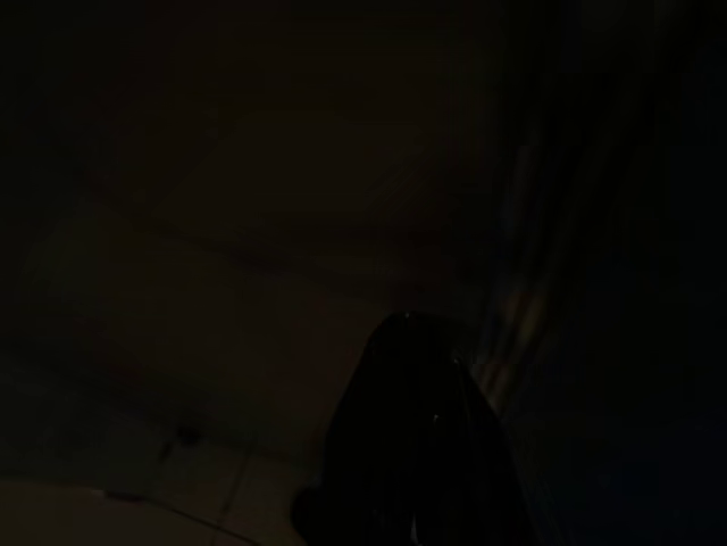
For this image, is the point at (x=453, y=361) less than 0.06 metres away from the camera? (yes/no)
no

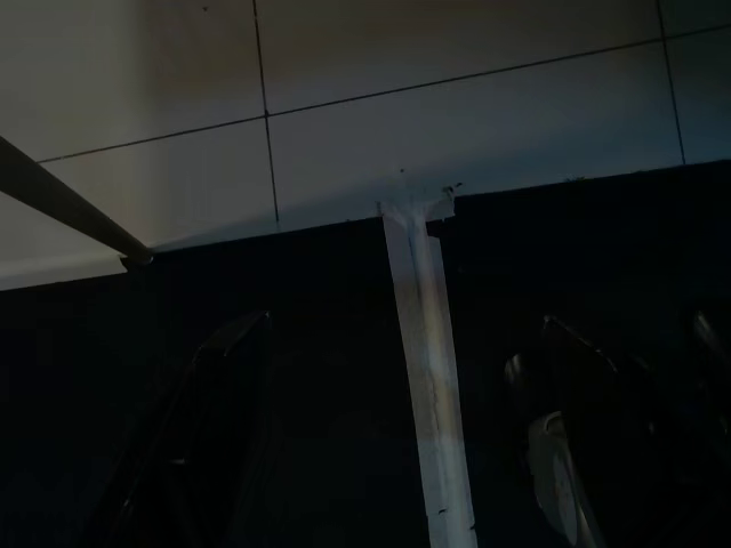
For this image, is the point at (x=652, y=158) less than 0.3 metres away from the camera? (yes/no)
no

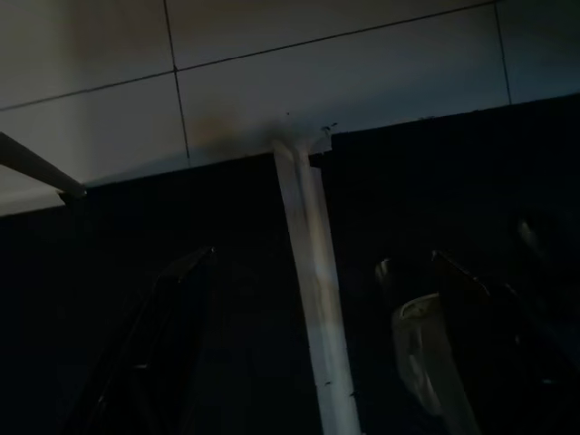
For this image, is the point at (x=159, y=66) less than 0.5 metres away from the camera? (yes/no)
no

